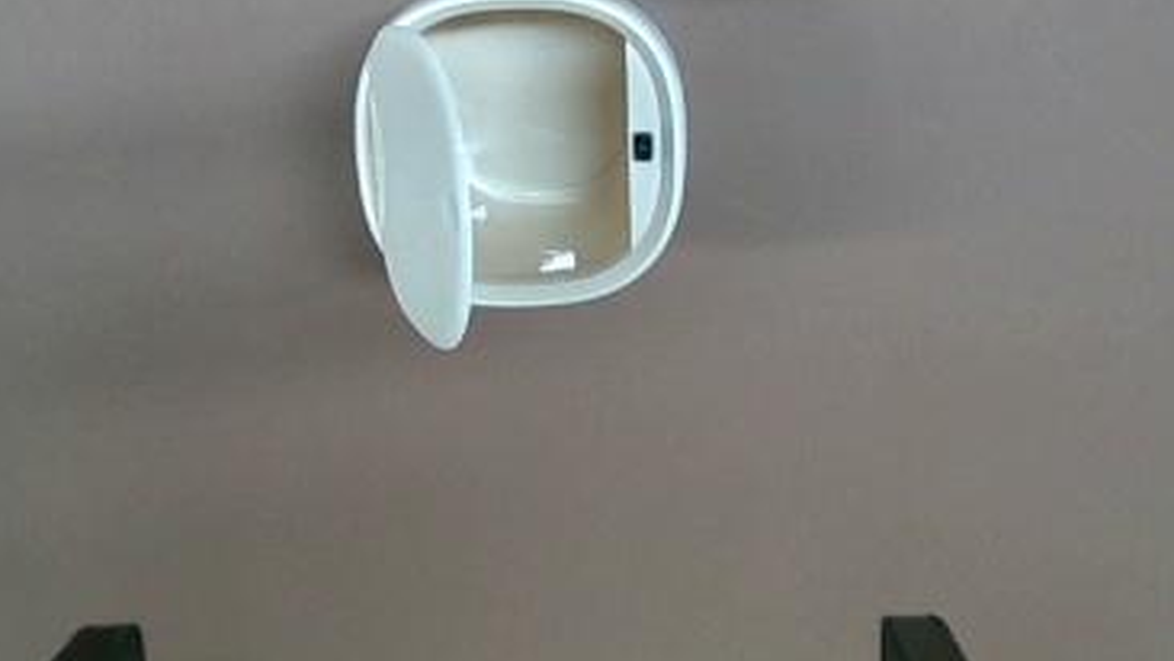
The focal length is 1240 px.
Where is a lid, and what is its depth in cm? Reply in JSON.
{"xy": [421, 162], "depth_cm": 48.9}
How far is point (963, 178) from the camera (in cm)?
64.2
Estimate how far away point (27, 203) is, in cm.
63.7
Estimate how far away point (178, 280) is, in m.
0.648
